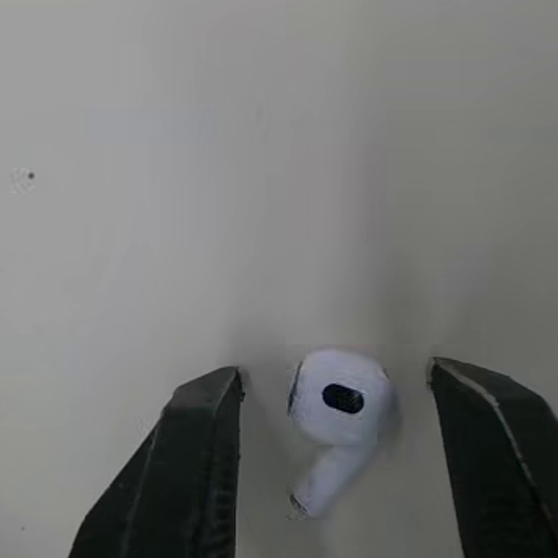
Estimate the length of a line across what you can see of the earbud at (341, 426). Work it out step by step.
True size ≈ 2.4 cm
Opposite edges: (341, 351), (341, 492)
Apparent size = 492 − 351 = 141 px
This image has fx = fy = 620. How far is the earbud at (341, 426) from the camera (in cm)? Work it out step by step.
Depth = focal length × true size / apparent size = 620 × 2.4 / 141 = 10.6 cm
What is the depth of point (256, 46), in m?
0.091
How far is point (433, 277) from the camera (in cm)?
9.8
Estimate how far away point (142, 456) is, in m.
0.072
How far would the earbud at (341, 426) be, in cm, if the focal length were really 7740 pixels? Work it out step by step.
Depth = focal length × true size / apparent size = 7740 × 2.4 / 141 = 131.7 cm
